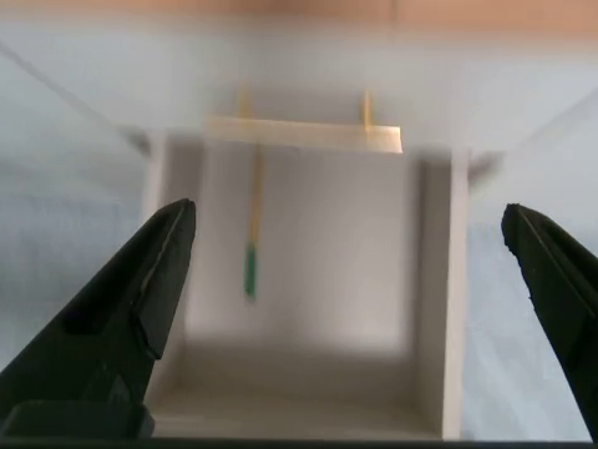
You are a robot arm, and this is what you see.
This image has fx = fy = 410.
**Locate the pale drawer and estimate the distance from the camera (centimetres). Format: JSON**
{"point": [336, 311], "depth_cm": 57.7}

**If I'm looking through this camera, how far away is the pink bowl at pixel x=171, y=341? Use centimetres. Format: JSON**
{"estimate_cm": null}

